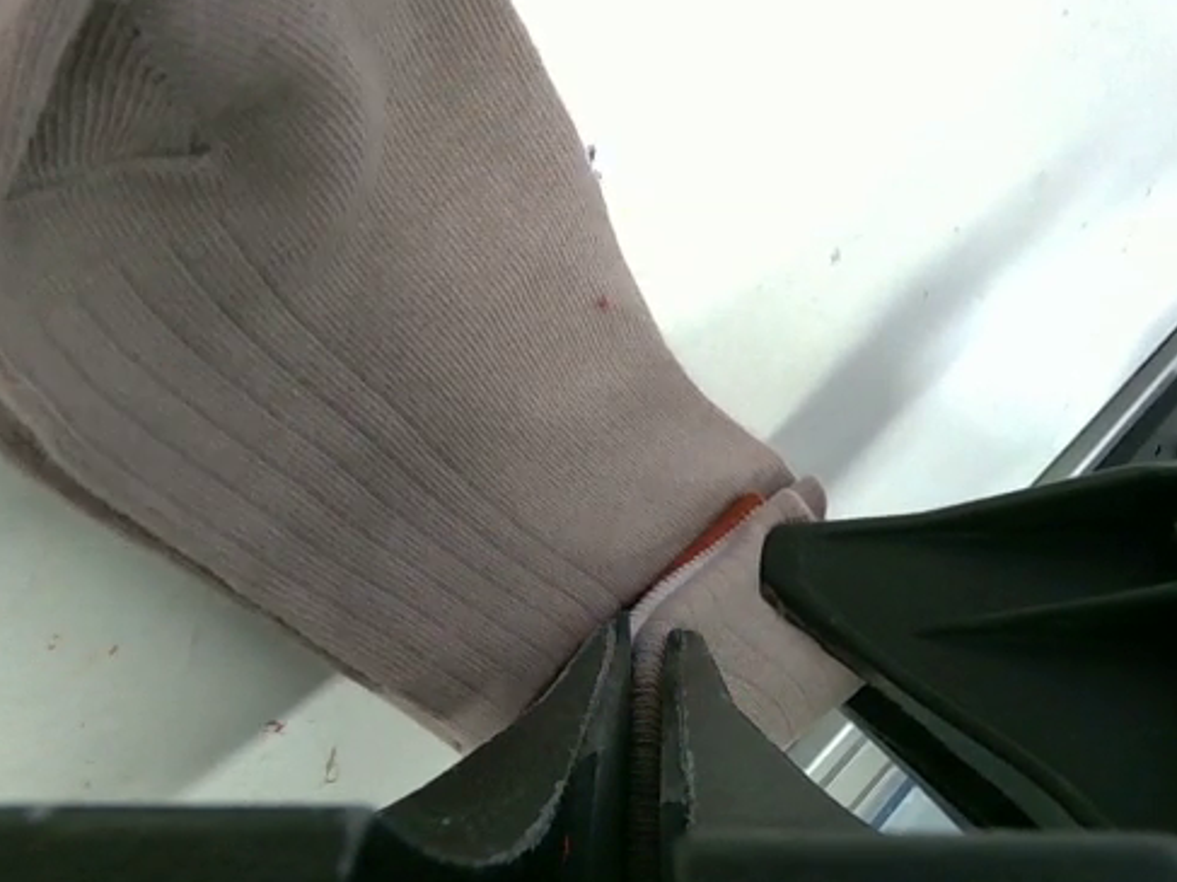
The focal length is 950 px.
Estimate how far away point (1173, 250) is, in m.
0.381
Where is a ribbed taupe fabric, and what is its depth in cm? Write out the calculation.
Pixel: (283, 286)
Edges: (20, 462), (574, 135)
Size in the image = sqrt((574 - 20)^2 + (462 - 135)^2) = 643 px
True size: about 8.5 cm
Distance from the camera = focal length * true size / size in the image = 950 * 8.5 / 643 = 12.6 cm
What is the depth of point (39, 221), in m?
0.098
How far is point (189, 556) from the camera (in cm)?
12.3
